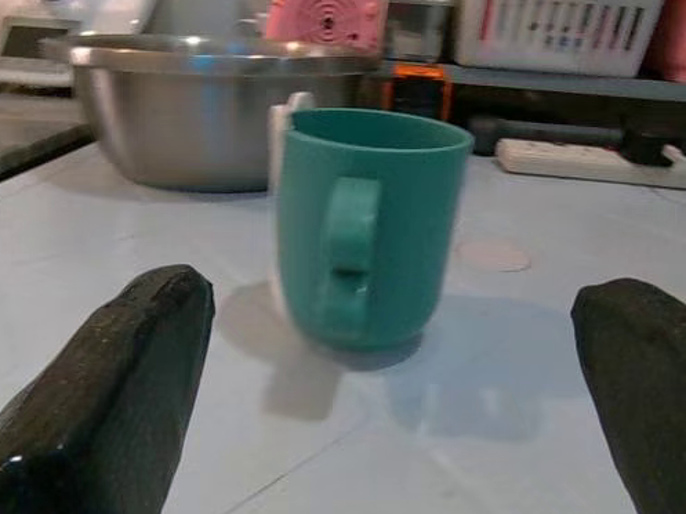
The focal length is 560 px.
[request] Compare the spot at pixel (490,65) with the spot at pixel (55,181): which one is closer to the camera?
[reply] spot at pixel (55,181)
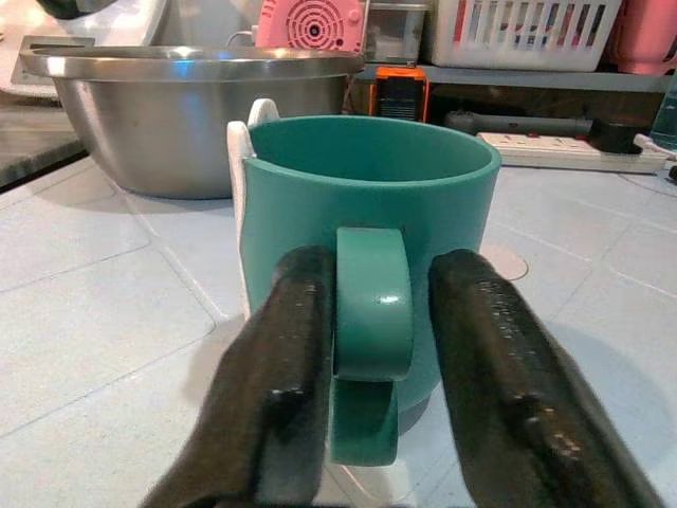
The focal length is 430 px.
[request] Compare the spot at pixel (351,146) with the spot at pixel (72,197): which one is closer to the camera?
[reply] spot at pixel (351,146)
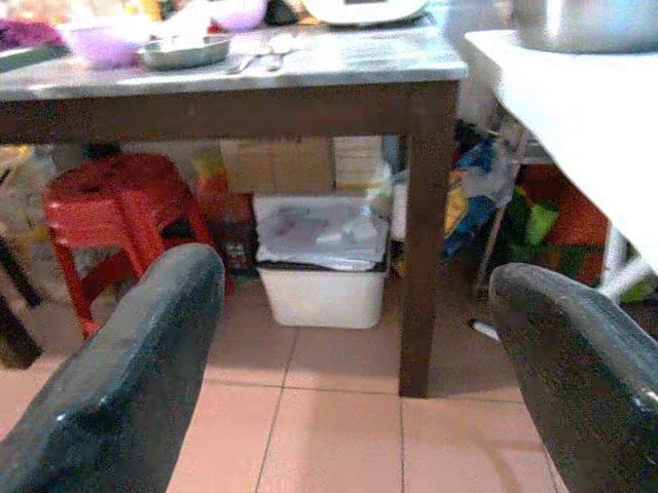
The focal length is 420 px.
[request] Compare the spot at pixel (363,68) with the spot at pixel (300,245): which one is closer to the camera?
[reply] spot at pixel (363,68)
